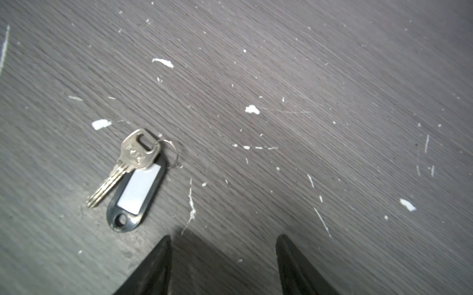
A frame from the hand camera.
you're the gripper. is the keys @ column 136, row 178 less than 4.8 in from your fingertips?
[A] No
[B] Yes
[B] Yes
